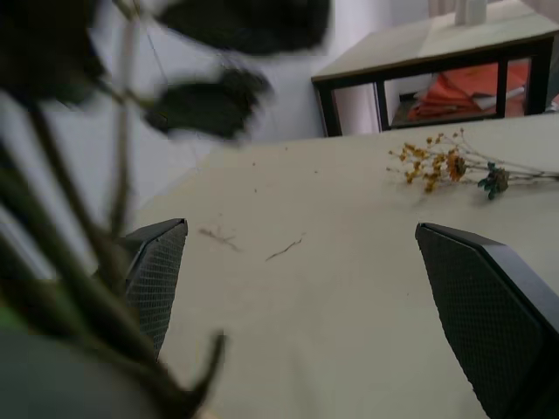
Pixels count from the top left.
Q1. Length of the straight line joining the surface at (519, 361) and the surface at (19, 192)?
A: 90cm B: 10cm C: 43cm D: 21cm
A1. B: 10cm

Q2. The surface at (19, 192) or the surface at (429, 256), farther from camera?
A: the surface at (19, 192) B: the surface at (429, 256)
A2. B: the surface at (429, 256)

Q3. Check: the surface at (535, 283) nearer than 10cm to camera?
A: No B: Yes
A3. B: Yes

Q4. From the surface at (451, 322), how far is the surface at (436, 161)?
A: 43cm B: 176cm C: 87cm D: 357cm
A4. A: 43cm

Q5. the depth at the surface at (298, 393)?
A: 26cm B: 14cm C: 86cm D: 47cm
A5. A: 26cm

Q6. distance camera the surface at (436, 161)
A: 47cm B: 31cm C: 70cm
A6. A: 47cm

